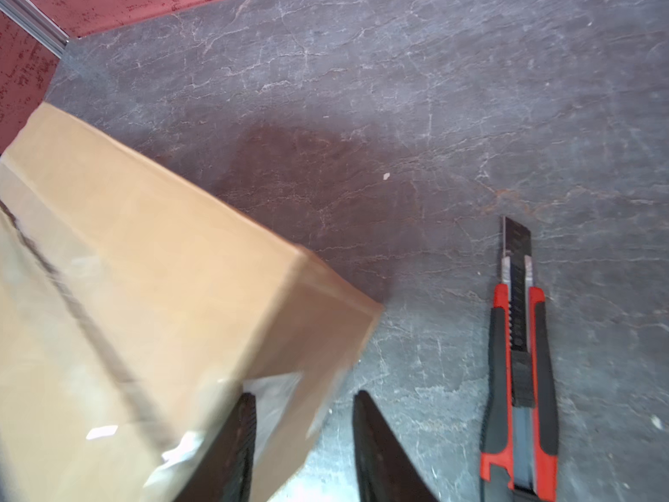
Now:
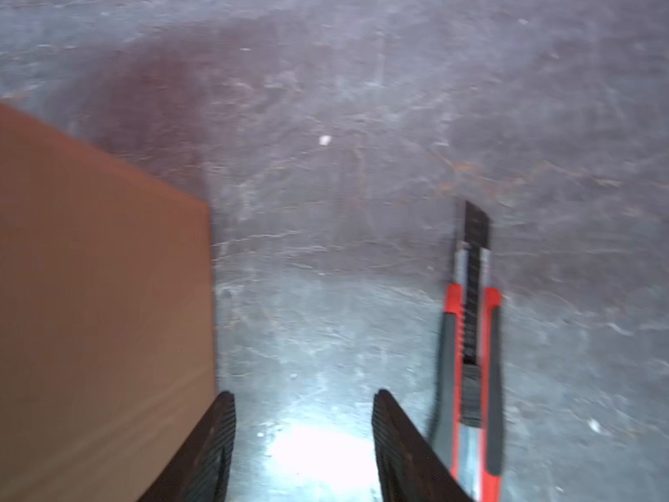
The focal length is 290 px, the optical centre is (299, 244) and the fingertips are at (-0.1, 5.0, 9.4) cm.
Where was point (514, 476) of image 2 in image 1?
[575, 468]
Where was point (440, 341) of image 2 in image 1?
[491, 335]
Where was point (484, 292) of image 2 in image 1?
[528, 291]
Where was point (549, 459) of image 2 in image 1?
[611, 453]
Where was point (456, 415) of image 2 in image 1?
[508, 399]
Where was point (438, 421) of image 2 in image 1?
[491, 408]
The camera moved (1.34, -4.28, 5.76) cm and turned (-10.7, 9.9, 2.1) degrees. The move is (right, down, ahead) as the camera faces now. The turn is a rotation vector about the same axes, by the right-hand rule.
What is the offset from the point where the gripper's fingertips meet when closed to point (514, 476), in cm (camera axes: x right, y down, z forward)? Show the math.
In image 1: (575, 468)
Lens distortion: small
With the camera's turn undone = (575, 468) rotated by (10.7, -9.9, -2.1) degrees = (476, 364)
Parallax in y = 364 - 476 = -112 px
Pixels from centre = 364 - 244 = 120 px
Depth = (focal length × move down - pixels from centre × move ahead) / parallax = (290 × (-4.28) - 120 × 5.76) / (-112) = (-1241.2 - 691.2) / (-112) = -1932.4 / (-112) = 17.3 cm
Right of the camera ≈ 12.9 cm
Down from the camera ≈ 13.0 cm
Offset = (right, down, depth) - fingertips = (12.9, 13.0, 17.3) - (-0.1, 5.0, 9.4) = (13.0, 8.0, 7.9) cm
Is that point where the fingertips would close? no
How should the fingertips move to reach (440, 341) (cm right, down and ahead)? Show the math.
In image 1: (491, 335)
Lens distortion: small
With the camera's turn undone = (491, 335) rotated by (10.7, -9.9, -2.1) degrees = (422, 267)
Parallax in y = 267 - 341 = -74 px
Pixels from centre = 267 - 244 = 23 px
Depth = (focal length × move down - pixels from centre × move ahead) / parallax = (290 × (-4.28) - 23 × 5.76) / (-74) = (-1241.2 - 132.48) / (-74) = -1373.68 / (-74) = 18.6 cm
Right of the camera ≈ 9.0 cm
Down from the camera ≈ 5.8 cm
Offset = (right, down, depth) - fingertips = (9.0, 5.8, 18.6) - (-0.1, 5.0, 9.4) = (9.1, 0.8, 9.2) cm
Is that point where the fingertips would close? no
